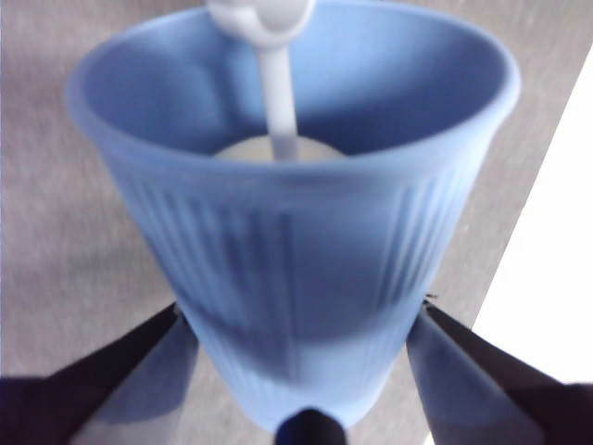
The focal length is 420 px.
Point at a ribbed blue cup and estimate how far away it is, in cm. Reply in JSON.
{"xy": [299, 266], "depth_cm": 6.7}
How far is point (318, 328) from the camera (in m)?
0.08
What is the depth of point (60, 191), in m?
0.18
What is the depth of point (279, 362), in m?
0.09
